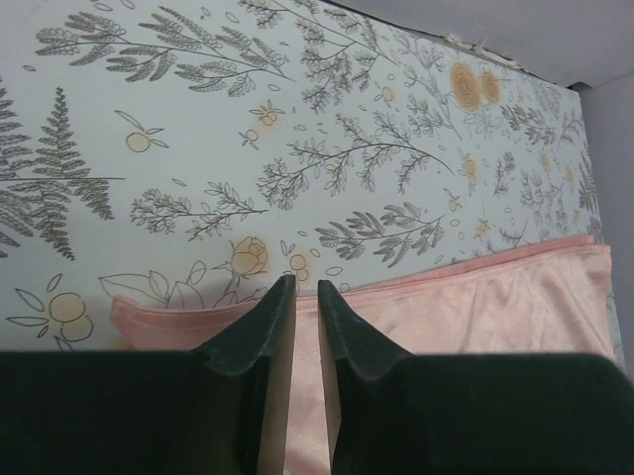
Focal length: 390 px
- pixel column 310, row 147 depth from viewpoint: 8.0 in
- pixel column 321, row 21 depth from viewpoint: 8.6 in
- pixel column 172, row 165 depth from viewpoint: 6.3 in
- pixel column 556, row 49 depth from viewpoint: 14.5 in
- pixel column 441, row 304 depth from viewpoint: 9.8 in
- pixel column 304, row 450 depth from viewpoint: 6.9 in
